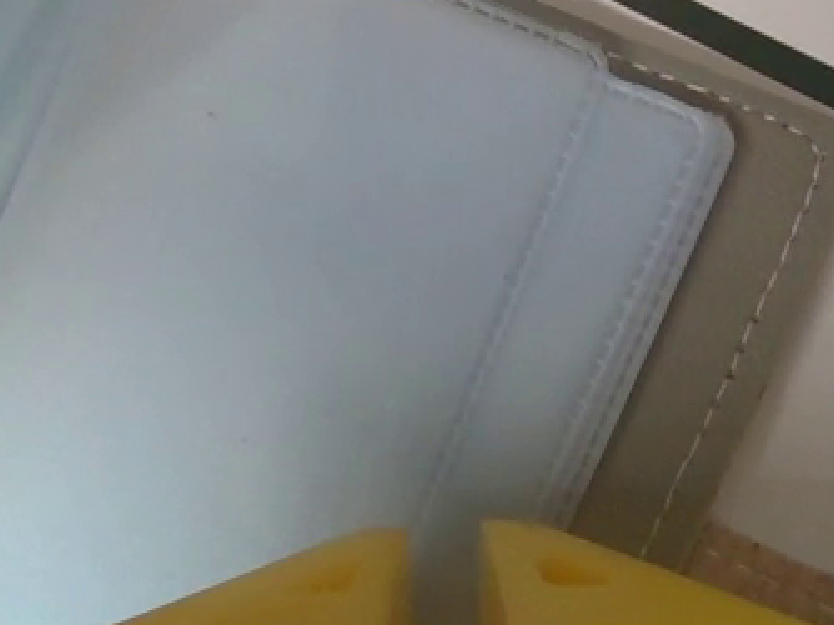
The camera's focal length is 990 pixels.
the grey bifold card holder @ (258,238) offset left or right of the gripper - Left 2 cm
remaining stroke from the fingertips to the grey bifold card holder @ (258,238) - 2 cm
